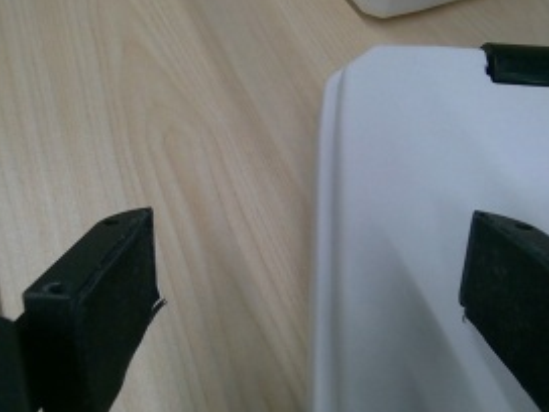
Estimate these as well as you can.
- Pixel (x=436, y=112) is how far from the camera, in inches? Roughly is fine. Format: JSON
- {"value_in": 6}
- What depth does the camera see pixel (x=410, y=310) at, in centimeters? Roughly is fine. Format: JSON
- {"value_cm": 12}
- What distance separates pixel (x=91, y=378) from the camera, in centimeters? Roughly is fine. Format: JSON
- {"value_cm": 7}
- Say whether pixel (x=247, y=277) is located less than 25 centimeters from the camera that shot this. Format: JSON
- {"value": true}
